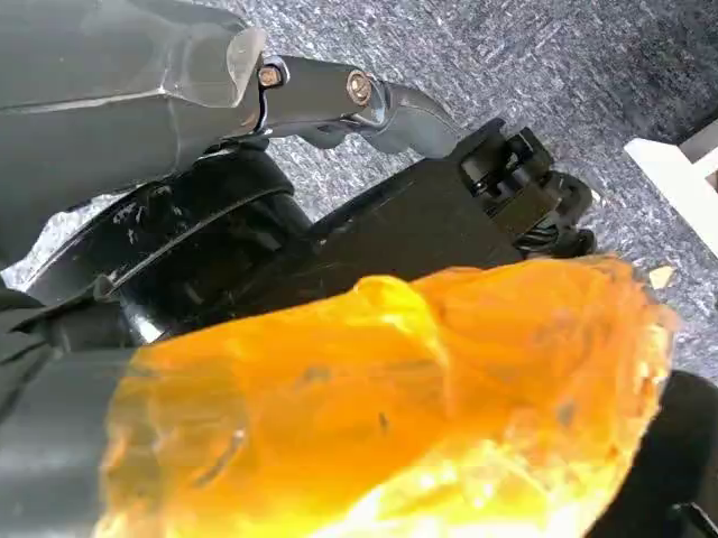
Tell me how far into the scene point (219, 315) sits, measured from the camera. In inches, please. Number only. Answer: 5.3
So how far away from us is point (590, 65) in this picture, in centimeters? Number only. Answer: 45.8
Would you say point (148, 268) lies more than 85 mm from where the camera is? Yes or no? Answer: Yes
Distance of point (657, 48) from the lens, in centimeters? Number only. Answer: 43.9
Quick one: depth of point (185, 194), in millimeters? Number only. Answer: 144
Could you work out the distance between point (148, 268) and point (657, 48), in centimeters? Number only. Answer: 48.4
